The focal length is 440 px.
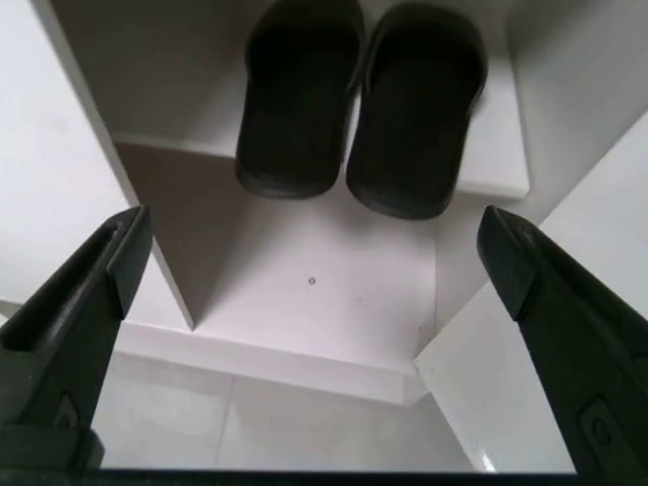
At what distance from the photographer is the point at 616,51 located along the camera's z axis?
0.23 metres

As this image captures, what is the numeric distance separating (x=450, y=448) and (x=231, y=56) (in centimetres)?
47.5

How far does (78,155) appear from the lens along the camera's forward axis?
8.67 inches

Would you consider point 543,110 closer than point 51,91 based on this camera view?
No

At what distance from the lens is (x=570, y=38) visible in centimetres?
27.5

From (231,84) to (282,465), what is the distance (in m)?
0.42

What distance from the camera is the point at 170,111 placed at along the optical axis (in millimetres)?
322

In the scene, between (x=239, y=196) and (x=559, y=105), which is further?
(x=239, y=196)

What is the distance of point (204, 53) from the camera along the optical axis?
355 mm

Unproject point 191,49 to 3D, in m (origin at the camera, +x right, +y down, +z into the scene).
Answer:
(-0.110, -0.161, 0.356)

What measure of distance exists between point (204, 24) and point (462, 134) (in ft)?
0.77

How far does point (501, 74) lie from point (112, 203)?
0.969ft

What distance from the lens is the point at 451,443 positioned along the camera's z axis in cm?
51.9

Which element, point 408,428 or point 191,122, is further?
point 408,428

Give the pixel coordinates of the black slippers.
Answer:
[409,119]

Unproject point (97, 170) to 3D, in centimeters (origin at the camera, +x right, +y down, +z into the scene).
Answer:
(-12.2, -3.9, 22.8)

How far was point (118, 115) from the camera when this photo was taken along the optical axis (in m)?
0.32

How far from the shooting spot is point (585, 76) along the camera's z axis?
0.824ft
